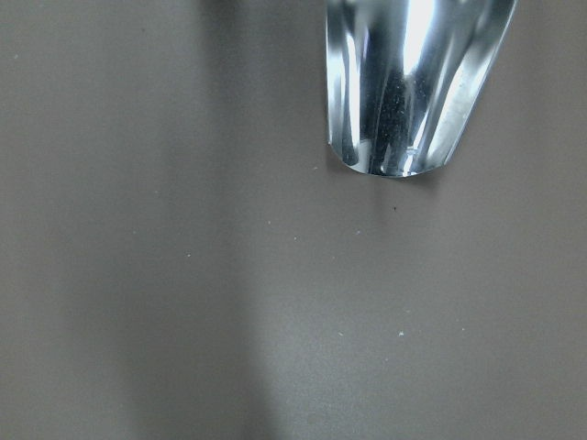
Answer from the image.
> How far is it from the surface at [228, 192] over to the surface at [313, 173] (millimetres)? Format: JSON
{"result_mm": 54}
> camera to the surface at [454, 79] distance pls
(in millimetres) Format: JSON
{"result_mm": 234}
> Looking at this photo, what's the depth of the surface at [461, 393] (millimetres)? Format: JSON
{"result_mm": 276}
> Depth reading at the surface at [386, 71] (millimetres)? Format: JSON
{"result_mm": 234}
